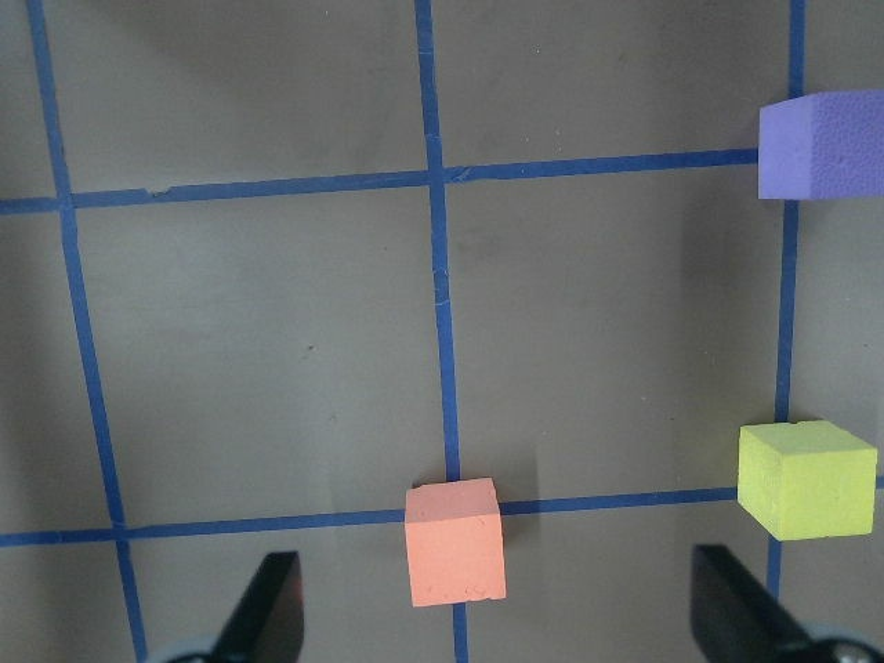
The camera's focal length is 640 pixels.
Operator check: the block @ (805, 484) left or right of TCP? right
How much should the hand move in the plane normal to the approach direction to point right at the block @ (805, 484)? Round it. right 0.21 metres and down 0.07 metres
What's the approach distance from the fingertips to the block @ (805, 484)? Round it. approx. 0.24 metres
